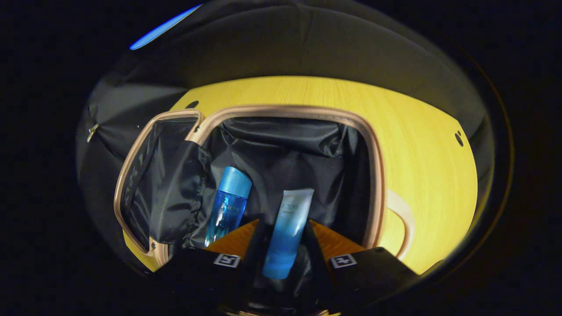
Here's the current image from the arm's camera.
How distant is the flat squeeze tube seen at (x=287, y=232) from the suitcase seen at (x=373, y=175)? 106mm.
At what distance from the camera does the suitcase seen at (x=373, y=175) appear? 114mm.
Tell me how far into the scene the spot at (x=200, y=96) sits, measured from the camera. 337mm.
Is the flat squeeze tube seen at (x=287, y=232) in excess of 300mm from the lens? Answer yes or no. No.
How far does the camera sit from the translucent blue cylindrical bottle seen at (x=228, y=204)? 151mm.
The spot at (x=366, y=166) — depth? 131mm.
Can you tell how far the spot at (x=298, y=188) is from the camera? 181mm.
